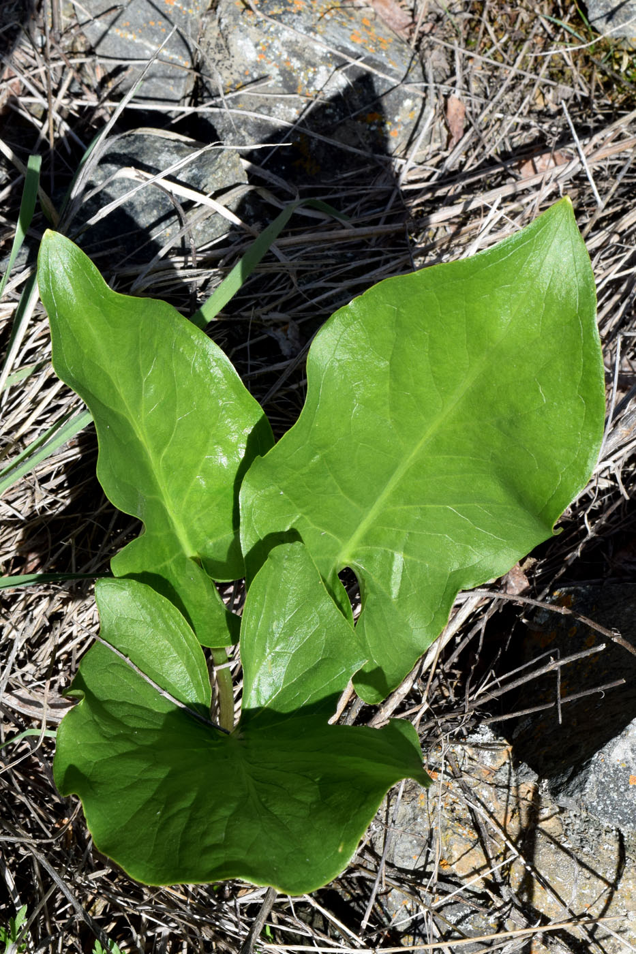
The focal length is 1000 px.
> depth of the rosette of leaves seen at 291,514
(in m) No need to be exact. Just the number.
0.35
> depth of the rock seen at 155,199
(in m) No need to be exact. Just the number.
0.45
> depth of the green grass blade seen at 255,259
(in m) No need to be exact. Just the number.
0.41
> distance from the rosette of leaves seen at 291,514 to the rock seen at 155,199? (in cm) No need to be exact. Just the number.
18
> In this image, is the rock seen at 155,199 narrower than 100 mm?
Yes.
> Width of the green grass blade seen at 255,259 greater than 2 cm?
No.
